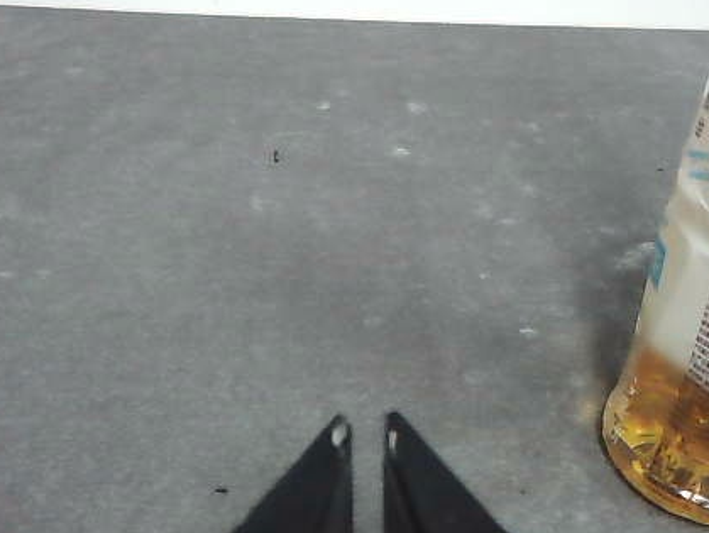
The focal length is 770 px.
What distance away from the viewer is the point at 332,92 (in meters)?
0.549

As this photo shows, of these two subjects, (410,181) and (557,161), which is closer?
(410,181)

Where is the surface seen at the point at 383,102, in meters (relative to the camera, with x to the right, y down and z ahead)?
(0.020, -0.115, 0.535)

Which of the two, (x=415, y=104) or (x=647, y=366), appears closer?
(x=647, y=366)

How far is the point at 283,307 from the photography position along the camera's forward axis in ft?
1.112

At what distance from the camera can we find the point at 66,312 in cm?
33.1

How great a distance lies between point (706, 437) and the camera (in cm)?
23.7

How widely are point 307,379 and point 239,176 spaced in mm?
172

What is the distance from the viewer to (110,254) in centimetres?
36.7

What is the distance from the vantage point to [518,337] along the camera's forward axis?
0.329 metres

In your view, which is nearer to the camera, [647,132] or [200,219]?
[200,219]

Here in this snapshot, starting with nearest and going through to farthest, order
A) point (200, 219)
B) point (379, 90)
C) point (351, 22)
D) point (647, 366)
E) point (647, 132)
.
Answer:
point (647, 366) < point (200, 219) < point (647, 132) < point (379, 90) < point (351, 22)

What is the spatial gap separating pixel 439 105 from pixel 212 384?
308 mm

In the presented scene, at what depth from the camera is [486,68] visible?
0.604 meters

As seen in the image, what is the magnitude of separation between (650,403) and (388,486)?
0.169 metres

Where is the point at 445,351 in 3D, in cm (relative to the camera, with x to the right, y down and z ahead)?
(3.8, 3.5, 32.0)

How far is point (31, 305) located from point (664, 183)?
1.144 ft

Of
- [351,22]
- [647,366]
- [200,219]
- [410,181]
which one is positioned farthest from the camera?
[351,22]

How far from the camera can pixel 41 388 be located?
0.960 feet

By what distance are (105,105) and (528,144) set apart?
27.7 cm

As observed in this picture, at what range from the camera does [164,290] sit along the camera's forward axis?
0.346 meters

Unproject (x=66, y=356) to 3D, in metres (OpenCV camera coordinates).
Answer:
(-0.113, 0.035, 0.307)

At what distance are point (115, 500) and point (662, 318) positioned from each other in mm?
182
